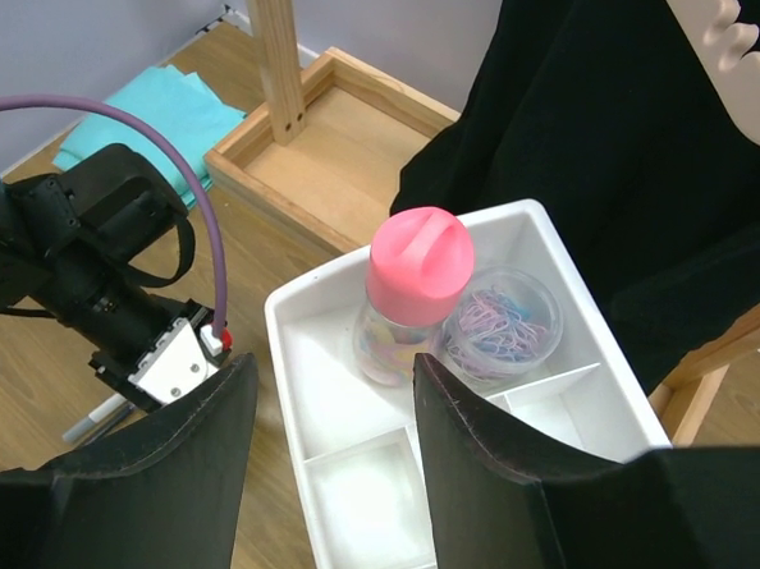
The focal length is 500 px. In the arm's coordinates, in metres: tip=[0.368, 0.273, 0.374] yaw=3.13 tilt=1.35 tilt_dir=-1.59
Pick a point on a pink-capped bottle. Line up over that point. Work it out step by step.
Pink-capped bottle: pixel (422, 257)
Where the gripper would land: (343, 450)
Error right in the image ≈ 0.033 m
Error up in the image ≈ 0.049 m
Image right, in the arm's axes = (cos(yaw), sin(yaw)) = (cos(3.13), sin(3.13)) = (-1.000, 0.012)
Image up, in the arm's axes = (-sin(yaw), cos(yaw)) = (-0.012, -1.000)
Move = error right * image right + error up * image up = 0.033 * (-1.000, 0.012) + 0.049 * (-0.012, -1.000) = (-0.034, -0.049) m
Target = tip + move = (0.368, 0.273) + (-0.034, -0.049) = (0.334, 0.224) m
Distance to move = sqrt((-0.034)^2 + (-0.049)^2) = 0.060 m
Lined up already (within 0.02 m)? 0.060 >= 0.02, so no
